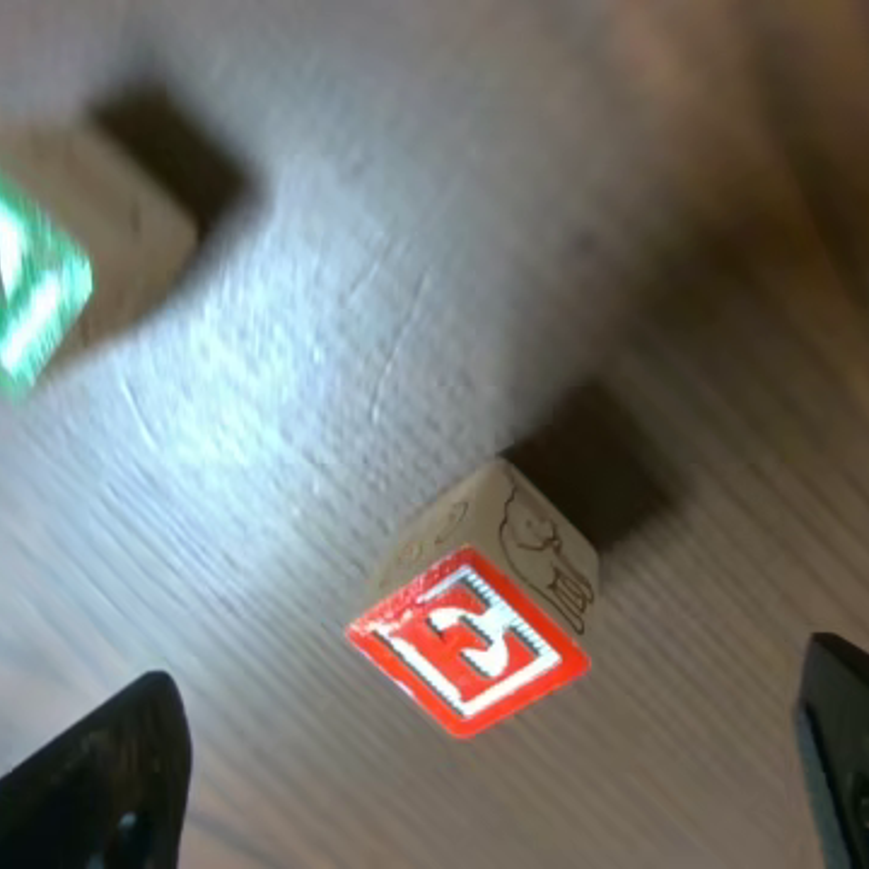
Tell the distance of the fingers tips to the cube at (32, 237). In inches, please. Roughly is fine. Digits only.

4

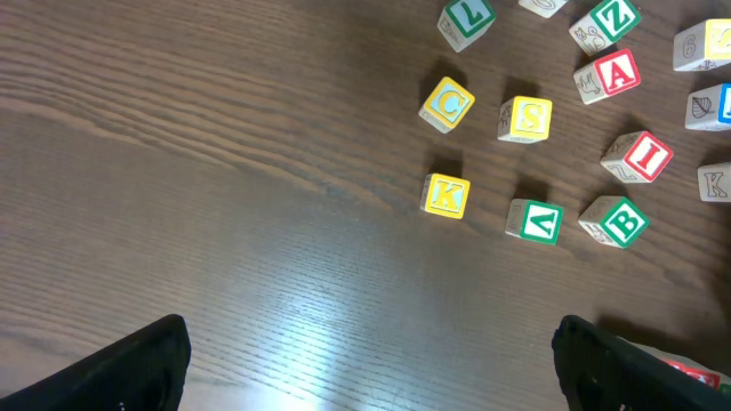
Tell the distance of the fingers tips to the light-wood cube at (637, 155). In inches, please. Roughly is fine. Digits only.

11

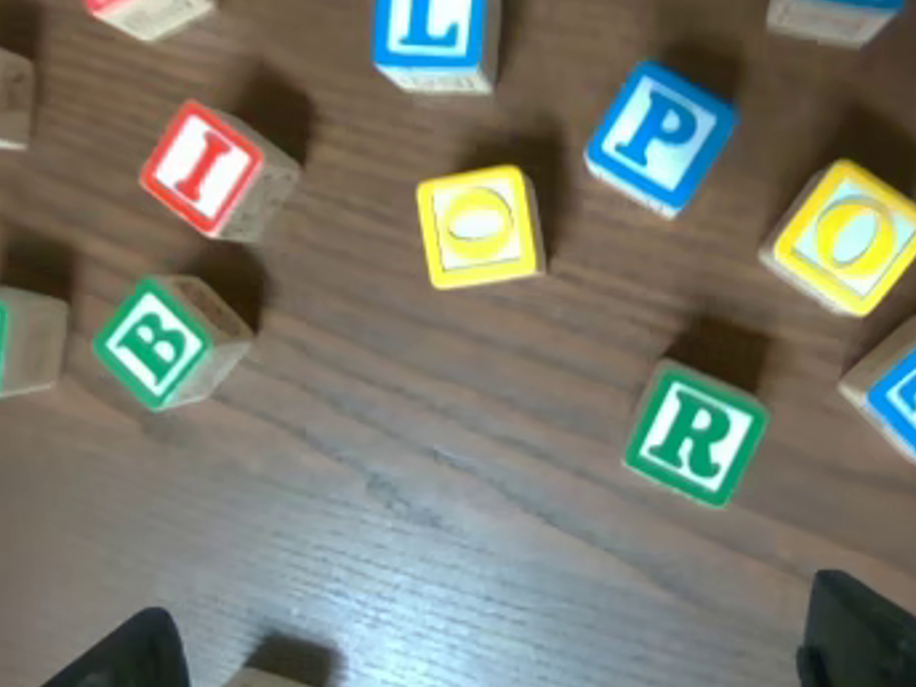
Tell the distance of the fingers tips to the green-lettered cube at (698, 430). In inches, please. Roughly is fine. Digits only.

6

